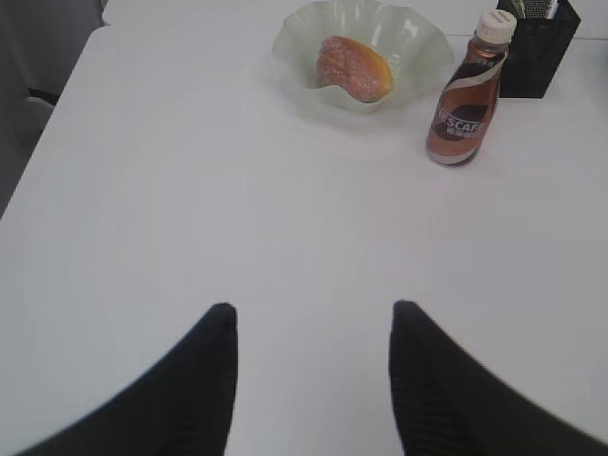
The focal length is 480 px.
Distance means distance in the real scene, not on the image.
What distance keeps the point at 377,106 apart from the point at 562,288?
0.278 m

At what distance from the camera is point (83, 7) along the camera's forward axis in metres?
1.202

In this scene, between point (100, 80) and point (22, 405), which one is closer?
point (22, 405)

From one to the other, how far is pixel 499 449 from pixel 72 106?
0.624m

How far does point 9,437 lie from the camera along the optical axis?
1.183ft

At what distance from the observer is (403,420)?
0.356 feet

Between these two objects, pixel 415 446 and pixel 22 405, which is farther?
pixel 22 405

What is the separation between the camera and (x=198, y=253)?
45.9 cm

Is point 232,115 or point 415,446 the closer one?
point 415,446

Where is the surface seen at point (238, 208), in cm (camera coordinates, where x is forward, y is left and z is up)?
(49.5, 6.6, 2.0)

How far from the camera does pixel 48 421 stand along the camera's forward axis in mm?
367

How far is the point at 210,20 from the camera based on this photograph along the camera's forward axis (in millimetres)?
706

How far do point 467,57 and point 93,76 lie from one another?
1.485ft

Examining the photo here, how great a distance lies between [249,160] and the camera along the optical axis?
53.6cm

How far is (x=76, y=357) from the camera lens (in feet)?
1.303

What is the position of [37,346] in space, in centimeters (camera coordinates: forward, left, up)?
(40.2, 21.6, -9.6)

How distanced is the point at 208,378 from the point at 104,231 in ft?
1.376

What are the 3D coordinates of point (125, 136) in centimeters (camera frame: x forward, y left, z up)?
(55.4, 20.4, 10.5)

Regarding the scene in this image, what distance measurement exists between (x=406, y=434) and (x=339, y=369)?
296 millimetres

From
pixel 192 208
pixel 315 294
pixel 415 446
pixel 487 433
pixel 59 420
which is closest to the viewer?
pixel 487 433

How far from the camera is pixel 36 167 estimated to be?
0.521 metres

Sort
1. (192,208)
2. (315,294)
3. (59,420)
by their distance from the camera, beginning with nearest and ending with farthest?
(59,420) → (315,294) → (192,208)

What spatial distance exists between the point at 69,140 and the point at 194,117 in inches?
5.48
